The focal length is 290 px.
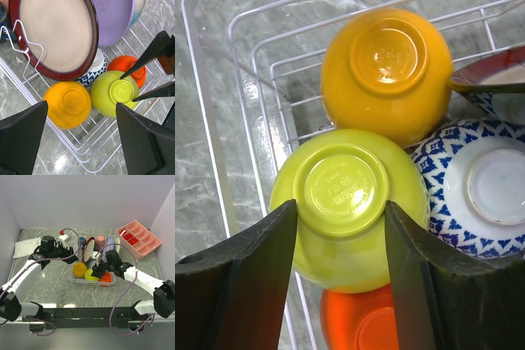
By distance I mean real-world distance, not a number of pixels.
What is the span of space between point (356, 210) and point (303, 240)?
35 mm

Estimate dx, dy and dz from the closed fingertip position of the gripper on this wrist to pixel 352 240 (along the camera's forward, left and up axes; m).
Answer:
(0.000, -0.006, -0.017)

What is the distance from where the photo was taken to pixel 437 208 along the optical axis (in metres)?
0.195

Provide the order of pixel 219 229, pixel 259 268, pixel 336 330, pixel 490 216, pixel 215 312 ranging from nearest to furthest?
pixel 215 312 → pixel 259 268 → pixel 490 216 → pixel 336 330 → pixel 219 229

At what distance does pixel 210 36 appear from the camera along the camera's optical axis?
0.293 m

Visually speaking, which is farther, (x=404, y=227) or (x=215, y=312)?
(x=404, y=227)

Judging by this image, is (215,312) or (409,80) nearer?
(215,312)

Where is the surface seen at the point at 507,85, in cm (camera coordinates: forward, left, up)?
(12.1, -6.7, 3.8)

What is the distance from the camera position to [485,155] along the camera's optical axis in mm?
184

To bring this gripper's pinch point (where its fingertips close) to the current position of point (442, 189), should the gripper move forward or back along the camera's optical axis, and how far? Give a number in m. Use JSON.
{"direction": "forward", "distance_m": 0.043}

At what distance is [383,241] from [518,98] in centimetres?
9.2

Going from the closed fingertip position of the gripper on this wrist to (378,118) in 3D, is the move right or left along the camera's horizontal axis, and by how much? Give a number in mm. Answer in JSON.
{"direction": "right", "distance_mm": 25}

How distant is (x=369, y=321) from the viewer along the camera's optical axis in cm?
18.4

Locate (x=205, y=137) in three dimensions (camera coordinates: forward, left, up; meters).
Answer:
(0.283, 0.144, 0.037)

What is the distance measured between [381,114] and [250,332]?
15.3cm

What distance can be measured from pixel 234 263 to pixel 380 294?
139 millimetres

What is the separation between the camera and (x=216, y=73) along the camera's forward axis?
0.288 m

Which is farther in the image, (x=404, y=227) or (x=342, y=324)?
(x=342, y=324)

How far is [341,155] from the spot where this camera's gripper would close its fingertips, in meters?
0.029

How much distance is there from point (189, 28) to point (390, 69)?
4.83 inches

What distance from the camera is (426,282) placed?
63 millimetres

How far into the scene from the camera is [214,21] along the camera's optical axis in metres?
0.294

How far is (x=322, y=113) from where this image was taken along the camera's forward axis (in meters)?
0.274

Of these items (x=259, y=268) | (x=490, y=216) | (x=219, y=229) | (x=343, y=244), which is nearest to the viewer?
(x=259, y=268)

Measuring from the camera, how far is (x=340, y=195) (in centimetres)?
15.0

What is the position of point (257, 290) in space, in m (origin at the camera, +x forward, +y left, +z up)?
(0.084, 0.027, -0.034)

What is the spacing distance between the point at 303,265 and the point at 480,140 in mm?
137
